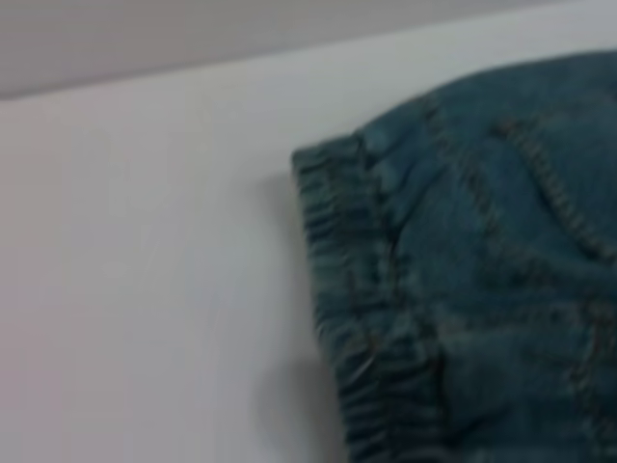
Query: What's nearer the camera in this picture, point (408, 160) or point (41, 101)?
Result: point (408, 160)
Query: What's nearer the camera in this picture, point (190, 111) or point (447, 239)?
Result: point (447, 239)
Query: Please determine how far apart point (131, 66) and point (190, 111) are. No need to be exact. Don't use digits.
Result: six centimetres
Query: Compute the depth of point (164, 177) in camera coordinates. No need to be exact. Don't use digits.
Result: thirty-six centimetres
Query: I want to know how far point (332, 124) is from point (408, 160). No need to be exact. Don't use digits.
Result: seven centimetres
